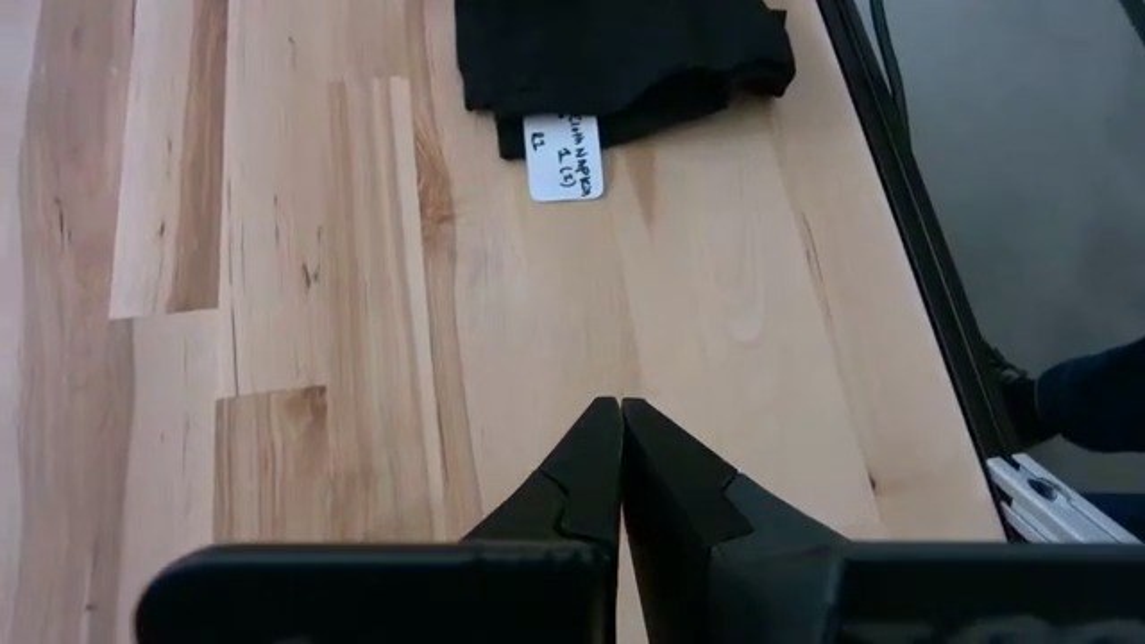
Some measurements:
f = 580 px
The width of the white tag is 37 mm.
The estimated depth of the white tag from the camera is 275 mm.
